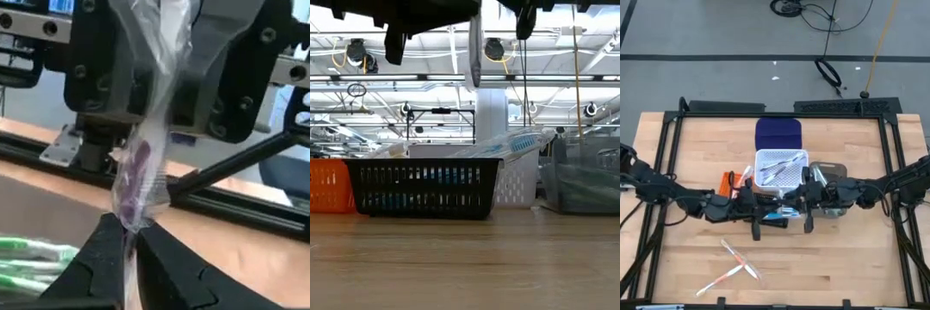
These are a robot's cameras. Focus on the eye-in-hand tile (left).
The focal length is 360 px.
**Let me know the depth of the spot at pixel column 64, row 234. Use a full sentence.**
Along the camera's viewing axis, the spot at pixel column 64, row 234 is 37.7cm out.

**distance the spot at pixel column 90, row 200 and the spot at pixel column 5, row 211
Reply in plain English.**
Straight-line distance, the spot at pixel column 90, row 200 to the spot at pixel column 5, row 211: 16.1cm.

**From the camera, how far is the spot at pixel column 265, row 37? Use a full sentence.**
The camera is separated from the spot at pixel column 265, row 37 by 13.9cm.

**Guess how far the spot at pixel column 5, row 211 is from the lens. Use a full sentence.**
The spot at pixel column 5, row 211 appears at a camera distance of 38.3cm.

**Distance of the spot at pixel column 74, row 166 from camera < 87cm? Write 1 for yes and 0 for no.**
1

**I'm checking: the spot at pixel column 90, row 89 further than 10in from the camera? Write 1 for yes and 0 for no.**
0

